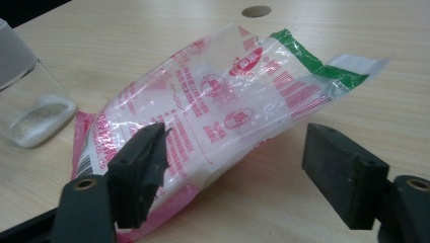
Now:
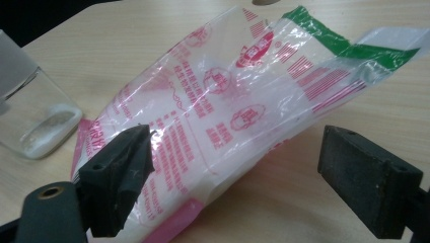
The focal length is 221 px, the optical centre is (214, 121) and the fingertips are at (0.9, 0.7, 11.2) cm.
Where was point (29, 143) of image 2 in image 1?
[20, 132]
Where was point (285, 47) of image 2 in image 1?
[271, 62]
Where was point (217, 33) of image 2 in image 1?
[215, 45]
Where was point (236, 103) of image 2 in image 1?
[229, 106]
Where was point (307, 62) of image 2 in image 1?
[289, 76]
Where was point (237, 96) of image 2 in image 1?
[230, 100]
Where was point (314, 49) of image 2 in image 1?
[295, 66]
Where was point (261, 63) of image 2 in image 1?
[251, 73]
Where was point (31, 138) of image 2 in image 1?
[22, 127]
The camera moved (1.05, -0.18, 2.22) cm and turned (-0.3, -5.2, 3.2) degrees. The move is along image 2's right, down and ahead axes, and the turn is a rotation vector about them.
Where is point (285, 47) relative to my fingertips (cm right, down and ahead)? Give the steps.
In image 1: (271, 62)
Lens distortion: small
Without the rotation = (271, 62) rotated by (0.3, 5.2, -3.2) degrees = (289, 55)
Disparity in y = 55 - 47 = 8 px, too small to triangulate
Estimated depth ≈ 13.0 cm
Right of the camera = (x - centre x) × depth / focal length = (285 - 214) × 13.0 / 221 = 4.2 cm
Down from the camera = (y - centre y) × depth / focal length = (47 - 121) × 13.0 / 221 = -4.4 cm
From the fingertips = (right, down, depth) - fingertips = (4.2, -4.4, 13.0) - (0.9, 0.7, 11.2) = (3.3, -5.1, 1.8) cm
Is that point where the fingertips would close? no
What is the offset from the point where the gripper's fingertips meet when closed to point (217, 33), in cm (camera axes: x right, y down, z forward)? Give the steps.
In image 1: (215, 45)
Lens distortion: small
Without the rotation = (215, 45) rotated by (0.3, 5.2, -3.2) degrees = (231, 43)
Disparity in x = 231 - 217 = 14 px
Pixels from centre = 231 - 214 = 17 px
Depth = (focal length × move right - pixels from centre × move ahead) / disparity = (221 × 1.05 - 17 × 2.22) / 14 = (232.05 - 37.74) / 14 = 194.31 / 14 = 13.9 cm
Right of the camera = (x - centre x) × depth / focal length = (217 - 214) × 13.9 / 221 = 0.2 cm
Down from the camera = (y - centre y) × depth / focal length = (33 - 121) × 13.9 / 221 = -5.5 cm
From the fingertips = (right, down, depth) - fingertips = (0.2, -5.5, 13.9) - (0.9, 0.7, 11.2) = (-0.7, -6.2, 2.7) cm
Is that point where the fingertips would close? no
